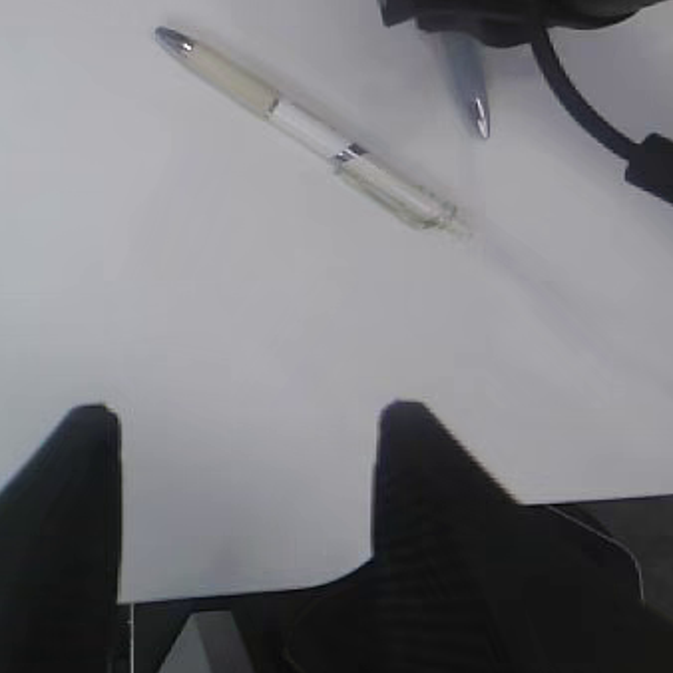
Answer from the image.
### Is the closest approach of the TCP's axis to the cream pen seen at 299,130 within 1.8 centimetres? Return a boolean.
False

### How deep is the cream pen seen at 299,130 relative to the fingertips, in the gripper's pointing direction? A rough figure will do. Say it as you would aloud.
Twenty-seven centimetres

